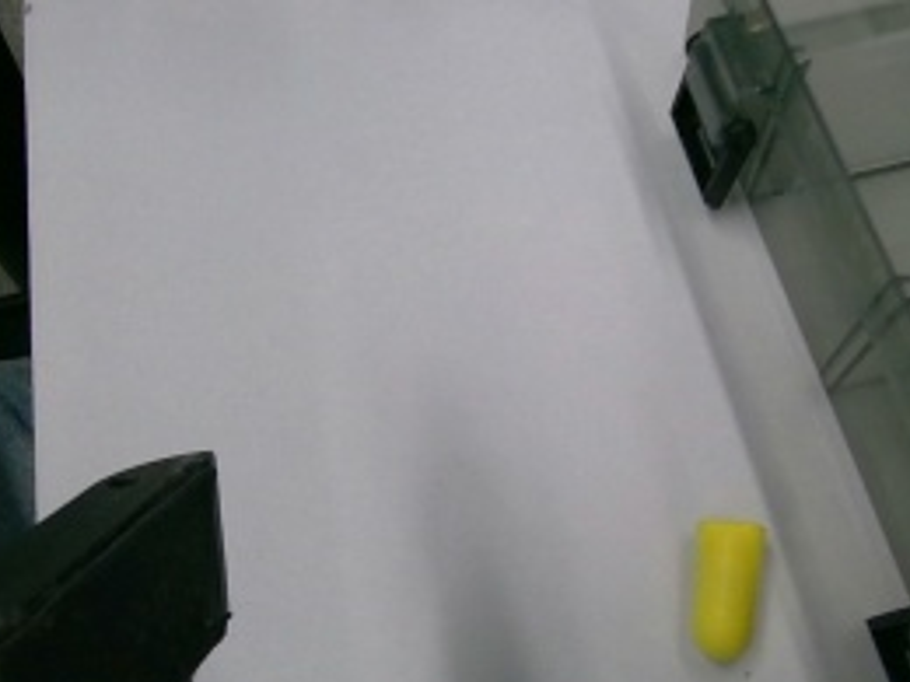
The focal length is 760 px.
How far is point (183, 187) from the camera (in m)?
0.19
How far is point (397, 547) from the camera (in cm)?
15.3
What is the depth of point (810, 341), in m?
0.16
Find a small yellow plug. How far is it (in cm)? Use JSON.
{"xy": [729, 585], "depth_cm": 13.6}
